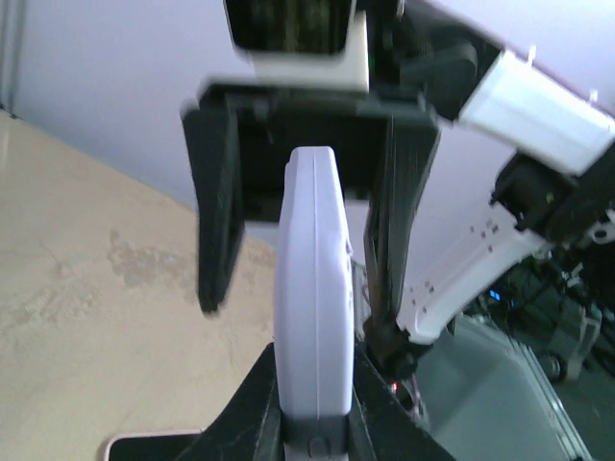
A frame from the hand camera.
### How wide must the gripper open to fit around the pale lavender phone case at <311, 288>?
1.1 cm

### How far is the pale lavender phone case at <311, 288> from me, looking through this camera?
5.4 cm

